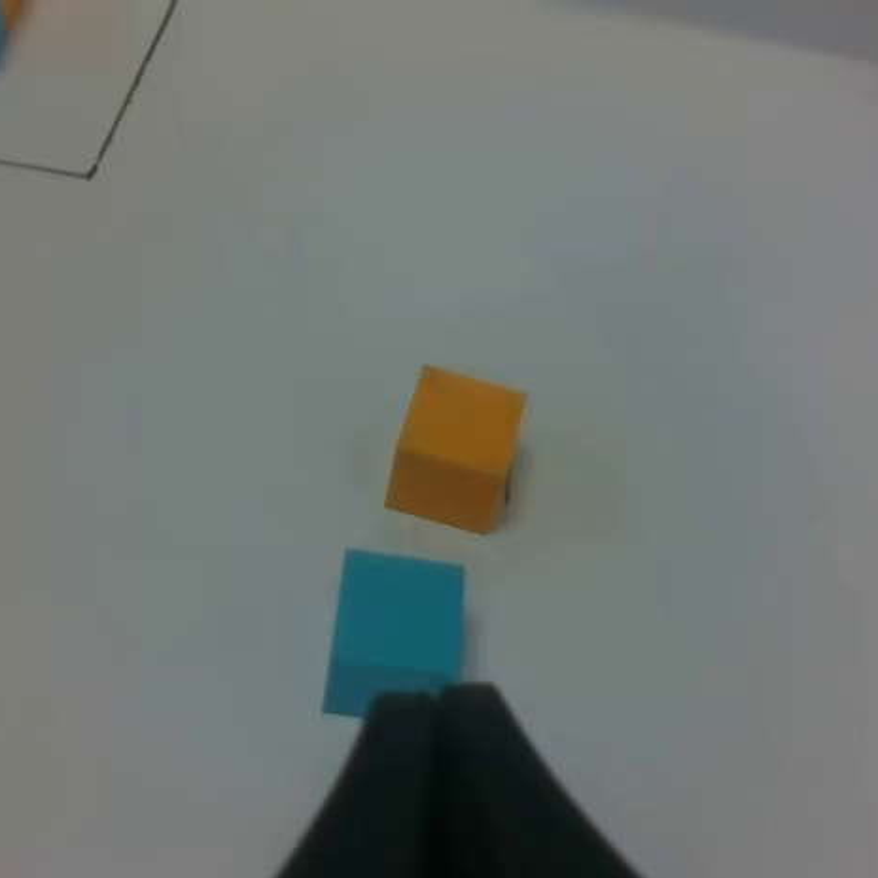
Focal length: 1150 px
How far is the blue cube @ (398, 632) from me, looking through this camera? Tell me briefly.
The blue cube @ (398, 632) sits about 35.5 cm away.

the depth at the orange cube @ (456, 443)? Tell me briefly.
The camera is 40.2 cm from the orange cube @ (456, 443).

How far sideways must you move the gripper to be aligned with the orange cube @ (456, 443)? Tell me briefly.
3.0 cm right to line up with the orange cube @ (456, 443).

